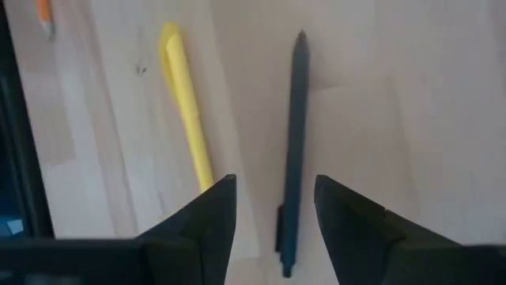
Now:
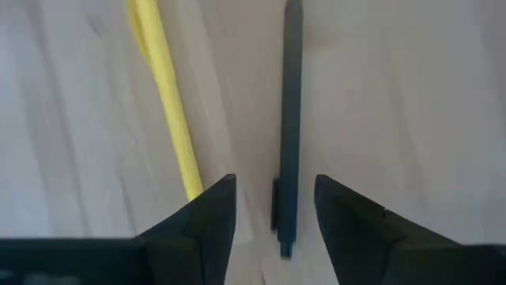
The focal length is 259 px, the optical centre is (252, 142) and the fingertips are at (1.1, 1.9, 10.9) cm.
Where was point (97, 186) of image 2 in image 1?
[142, 197]
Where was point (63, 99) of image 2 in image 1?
[117, 123]
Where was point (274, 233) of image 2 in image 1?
[278, 253]
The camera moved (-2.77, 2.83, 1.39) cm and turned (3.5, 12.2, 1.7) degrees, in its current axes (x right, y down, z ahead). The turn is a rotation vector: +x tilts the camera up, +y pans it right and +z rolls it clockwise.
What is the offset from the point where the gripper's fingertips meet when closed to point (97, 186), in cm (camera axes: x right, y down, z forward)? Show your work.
Same point in image 1: (142, 197)
Lens distortion: small
Corrected for the turn = (142, 197) rotated by (-3.5, -12.2, -1.7) degrees = (69, 227)
Parallax in y = 227 - 186 = 41 px
Pixels from centre = 227 - 142 = 85 px
Depth = (focal length × move down - pixels from centre × move ahead) / parallax = (259 × 2.83 - 85 × 1.39) / 41 = (732.97 - 118.15) / 41 = 614.82 / 41 = 15.0 cm
Right of the camera = (x - centre x) × depth / focal length = (97 - 252) × 15.0 / 259 = -9.0 cm
Down from the camera = (y - centre y) × depth / focal length = (186 - 142) × 15.0 / 259 = 2.5 cm
Offset = (right, down, depth) - fingertips = (-9.0, 2.5, 15.0) - (1.1, 1.9, 10.9) = (-10.1, 0.6, 4.1) cm
Is that point where the fingertips would close? no
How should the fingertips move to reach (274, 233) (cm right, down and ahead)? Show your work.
Same point in image 1: (278, 253)
Lens distortion: small
Corrected for the turn = (278, 253) rotated by (-3.5, -12.2, -1.7) degrees = (226, 272)
Parallax in x = 226 - 274 = -48 px
Pixels from centre = 226 - 252 = -26 px
Depth = (focal length × move right - pixels from centre × move ahead) / parallax = (259 × (-2.77) - (-26) × 1.39) / (-48) = (-717.43 - (-36.14)) / (-48) = -681.29 / (-48) = 14.2 cm
Right of the camera = (x - centre x) × depth / focal length = (274 - 252) × 14.2 / 259 = 1.2 cm
Down from the camera = (y - centre y) × depth / focal length = (233 - 142) × 14.2 / 259 = 5.0 cm
Offset = (right, down, depth) - fingertips = (1.2, 5.0, 14.2) - (1.1, 1.9, 10.9) = (0.1, 3.1, 3.3) cm
Is that point where the fingertips would close? no
